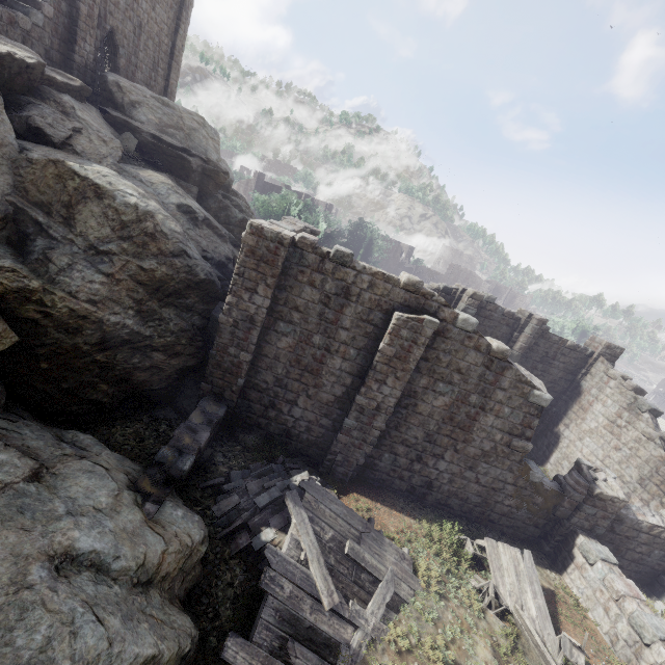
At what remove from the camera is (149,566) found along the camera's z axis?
6.11m

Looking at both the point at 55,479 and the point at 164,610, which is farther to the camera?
the point at 55,479

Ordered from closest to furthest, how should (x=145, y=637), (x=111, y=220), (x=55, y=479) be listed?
(x=145, y=637) < (x=55, y=479) < (x=111, y=220)

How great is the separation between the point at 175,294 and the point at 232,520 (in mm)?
6889

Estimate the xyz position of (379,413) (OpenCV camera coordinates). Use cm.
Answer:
(160, 272, 1124)

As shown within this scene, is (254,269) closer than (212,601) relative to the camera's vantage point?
No

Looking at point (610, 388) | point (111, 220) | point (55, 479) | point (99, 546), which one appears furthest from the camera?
point (610, 388)

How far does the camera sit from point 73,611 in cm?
459

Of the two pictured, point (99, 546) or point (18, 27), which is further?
point (18, 27)

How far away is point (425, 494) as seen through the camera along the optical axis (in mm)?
12742

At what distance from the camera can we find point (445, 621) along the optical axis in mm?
8664

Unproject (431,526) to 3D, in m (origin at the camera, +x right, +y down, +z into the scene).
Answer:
(3.50, 6.84, 11.73)

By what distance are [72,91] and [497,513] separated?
76.8 feet

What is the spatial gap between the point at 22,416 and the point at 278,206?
126 ft

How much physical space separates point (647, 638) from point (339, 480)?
9476mm

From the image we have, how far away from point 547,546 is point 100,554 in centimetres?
1495

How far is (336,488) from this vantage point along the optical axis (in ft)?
38.2

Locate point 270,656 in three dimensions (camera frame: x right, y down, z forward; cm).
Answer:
(-115, 600, 616)

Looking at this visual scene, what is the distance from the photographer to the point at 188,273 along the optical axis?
10.7 m

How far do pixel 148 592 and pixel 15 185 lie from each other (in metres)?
9.96

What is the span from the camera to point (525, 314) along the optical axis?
19.8 m

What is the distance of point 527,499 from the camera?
12.6 metres

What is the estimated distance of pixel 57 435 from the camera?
823 cm
